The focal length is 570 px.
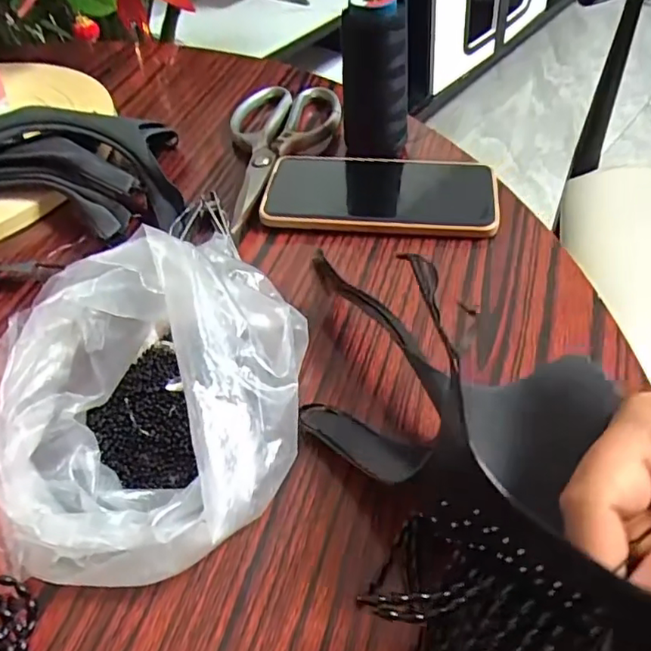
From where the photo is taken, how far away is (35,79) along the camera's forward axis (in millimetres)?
530

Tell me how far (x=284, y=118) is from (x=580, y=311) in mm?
293

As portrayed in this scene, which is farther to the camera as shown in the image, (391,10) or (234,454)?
(391,10)

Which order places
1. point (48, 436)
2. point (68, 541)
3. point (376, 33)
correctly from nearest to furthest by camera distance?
1. point (68, 541)
2. point (48, 436)
3. point (376, 33)

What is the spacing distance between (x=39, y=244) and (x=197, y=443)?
0.816 feet

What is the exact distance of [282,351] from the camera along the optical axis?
0.907 ft

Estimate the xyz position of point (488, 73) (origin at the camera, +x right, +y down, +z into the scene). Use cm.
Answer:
(57.9, -89.7, 201.9)

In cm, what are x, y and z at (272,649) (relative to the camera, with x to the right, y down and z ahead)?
(-2.1, 12.8, 23.0)

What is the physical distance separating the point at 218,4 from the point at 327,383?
115.7 centimetres

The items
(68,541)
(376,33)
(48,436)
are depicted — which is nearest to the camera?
(68,541)

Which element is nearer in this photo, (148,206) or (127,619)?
(127,619)

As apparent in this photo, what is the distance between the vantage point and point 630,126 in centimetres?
181.3

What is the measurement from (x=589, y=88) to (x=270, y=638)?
6.491ft

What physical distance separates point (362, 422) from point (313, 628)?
98 mm

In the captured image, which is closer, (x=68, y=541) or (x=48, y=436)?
(x=68, y=541)

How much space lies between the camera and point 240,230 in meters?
0.382

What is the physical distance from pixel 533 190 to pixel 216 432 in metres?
1.608

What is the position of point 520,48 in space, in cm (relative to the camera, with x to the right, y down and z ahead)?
(75.9, -107.8, 220.3)

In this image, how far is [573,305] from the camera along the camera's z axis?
0.336m

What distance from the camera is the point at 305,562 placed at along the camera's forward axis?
0.251 m

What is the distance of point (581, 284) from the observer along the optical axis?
1.132 feet

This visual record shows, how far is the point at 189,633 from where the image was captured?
237 mm

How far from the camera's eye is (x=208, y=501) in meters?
0.236
